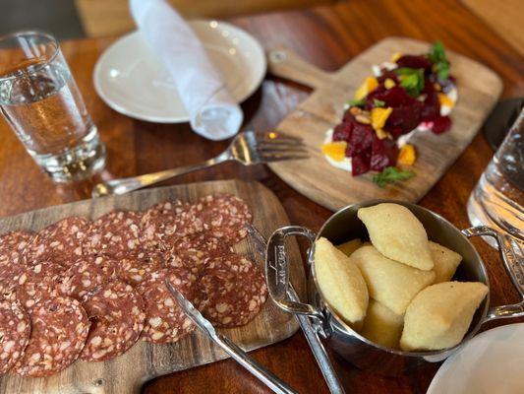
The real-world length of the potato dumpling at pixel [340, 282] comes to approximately 2.1 in.
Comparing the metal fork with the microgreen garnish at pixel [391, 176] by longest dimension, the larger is the metal fork.
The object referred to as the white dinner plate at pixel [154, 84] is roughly 6.4 in long.
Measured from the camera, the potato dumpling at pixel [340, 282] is 14.0 in away.
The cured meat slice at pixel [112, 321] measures 2.1 in across.
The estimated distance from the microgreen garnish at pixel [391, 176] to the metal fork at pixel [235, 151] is 5.1 in.
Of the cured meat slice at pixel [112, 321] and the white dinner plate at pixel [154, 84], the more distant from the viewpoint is the white dinner plate.
